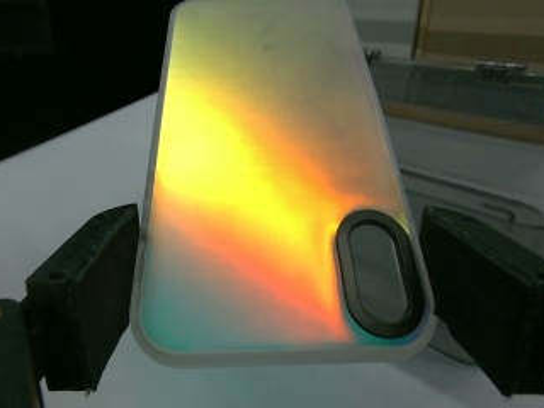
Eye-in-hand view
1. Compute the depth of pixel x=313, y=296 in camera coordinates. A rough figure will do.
0.09 metres
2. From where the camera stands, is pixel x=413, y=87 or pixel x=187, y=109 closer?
Pixel x=187, y=109
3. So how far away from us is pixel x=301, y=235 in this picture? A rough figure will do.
0.09 metres
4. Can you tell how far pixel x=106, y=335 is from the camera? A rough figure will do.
0.07 metres
